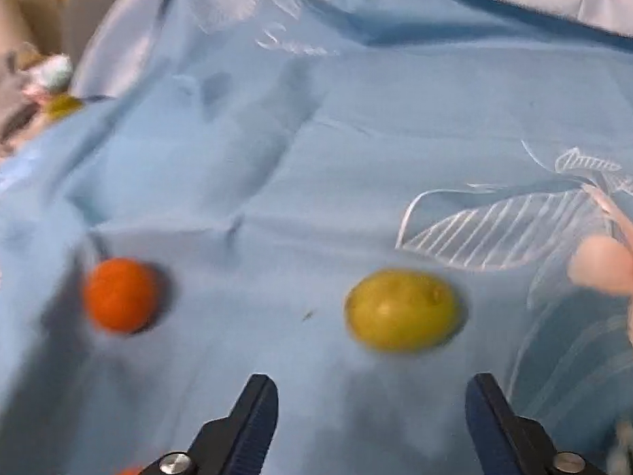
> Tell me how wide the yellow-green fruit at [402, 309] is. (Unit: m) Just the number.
0.034
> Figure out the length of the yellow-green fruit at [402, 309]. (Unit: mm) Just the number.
50
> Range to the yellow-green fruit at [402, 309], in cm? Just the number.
16.3
